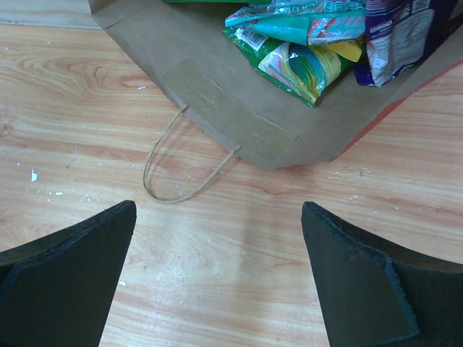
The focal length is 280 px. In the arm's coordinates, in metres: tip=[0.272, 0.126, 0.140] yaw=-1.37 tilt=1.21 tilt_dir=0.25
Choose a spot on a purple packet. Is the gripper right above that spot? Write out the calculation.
Purple packet: at (398, 32)
Spot straight below the gripper: (239, 236)
Offset right in the picture ≈ 0.146 m
Offset up in the picture ≈ 0.163 m
Picture right, in the arm's axes = (cos(yaw), sin(yaw)) = (cos(-1.37), sin(-1.37)) = (0.199, -0.980)
Picture up, in the arm's axes = (-sin(yaw), cos(yaw)) = (0.980, 0.199)
Move = offset right × picture right + offset up × picture up = 0.146 × (0.199, -0.980) + 0.163 × (0.980, 0.199) = (0.189, -0.111) m
Goal = tip + move = (0.272, 0.126) + (0.189, -0.111) = (0.461, 0.015) m
Length of the move = √(0.189² + (-0.111)²) = 0.219 m
Lined up (within 0.02 m)? 0.219 ≥ 0.02, so no
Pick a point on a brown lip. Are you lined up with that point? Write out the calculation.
Brown lip: at (217, 87)
Spot straight below the gripper: (239, 236)
Offset right in the picture ≈ -0.020 m
Offset up in the picture ≈ 0.156 m
Picture right, in the arm's axes = (cos(yaw), sin(yaw)) = (cos(-1.37), sin(-1.37)) = (0.199, -0.980)
Picture up, in the arm's axes = (-sin(yaw), cos(yaw)) = (0.980, 0.199)
Move = offset right × picture right + offset up × picture up = -0.020 × (0.199, -0.980) + 0.156 × (0.980, 0.199) = (0.149, 0.051) m
Goal = tip + move = (0.272, 0.126) + (0.149, 0.051) = (0.421, 0.177) m
Length of the move = √(0.149² + 0.051²) = 0.157 m
Lined up (within 0.02 m)? 0.157 ≥ 0.02, so no
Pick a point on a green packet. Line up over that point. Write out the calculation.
Green packet: at (296, 66)
Spot straight below the gripper: (239, 236)
Offset right in the picture ≈ 0.063 m
Offset up in the picture ≈ 0.160 m
Picture right, in the arm's axes = (cos(yaw), sin(yaw)) = (cos(-1.37), sin(-1.37)) = (0.199, -0.980)
Picture up, in the arm's axes = (-sin(yaw), cos(yaw)) = (0.980, 0.199)
Move = offset right × picture right + offset up × picture up = 0.063 × (0.199, -0.980) + 0.160 × (0.980, 0.199) = (0.169, -0.030) m
Goal = tip + move = (0.272, 0.126) + (0.169, -0.030) = (0.441, 0.096) m
Length of the move = √(0.169² + (-0.030)²) = 0.172 m
Lined up before the move (within 0.02 m)? 0.172 ≥ 0.02, so no
